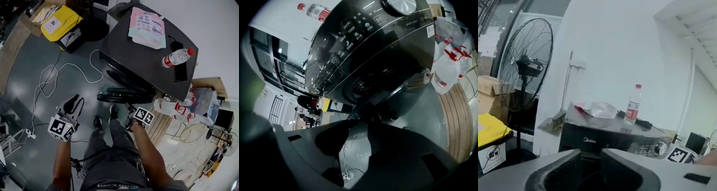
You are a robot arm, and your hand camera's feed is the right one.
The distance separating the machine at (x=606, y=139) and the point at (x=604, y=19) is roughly 127.5 centimetres.
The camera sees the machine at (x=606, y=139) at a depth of 33.0 centimetres.
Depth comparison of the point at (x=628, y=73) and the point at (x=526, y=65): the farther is the point at (x=628, y=73).
